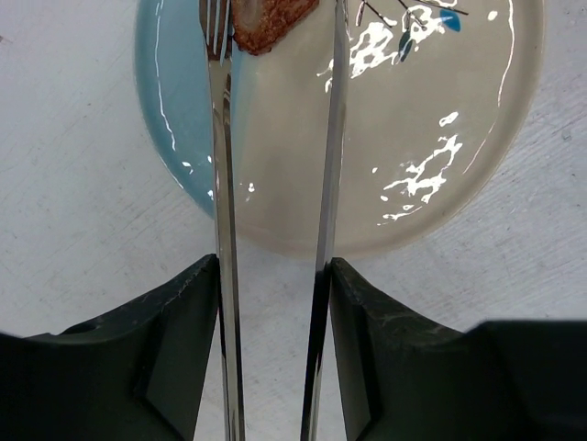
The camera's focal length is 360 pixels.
Prompt: Depth check: is the spot at pixel 586,248 in front of the spot at pixel 96,274 from the camera's point of view? Yes or no?
Response: yes

Prompt: So how far away from us is the spot at pixel 536,404 in this picture?
Response: roughly 2.9 centimetres

Prompt: What's the range from the camera to the spot at pixel 352,244?
Response: roughly 21.8 centimetres

Prompt: what depth is the spot at pixel 415,274 at
Response: roughly 22.6 centimetres

